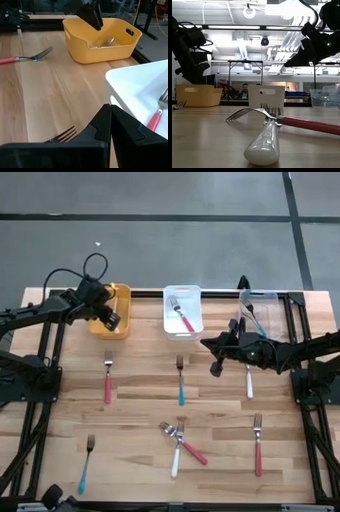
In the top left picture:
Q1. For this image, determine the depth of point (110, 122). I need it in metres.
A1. 0.076 metres

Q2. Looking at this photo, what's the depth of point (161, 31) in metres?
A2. 3.197 metres

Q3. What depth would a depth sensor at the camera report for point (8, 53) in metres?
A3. 0.421 metres

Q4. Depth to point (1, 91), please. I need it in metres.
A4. 0.309 metres

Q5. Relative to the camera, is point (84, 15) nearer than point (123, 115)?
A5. nope

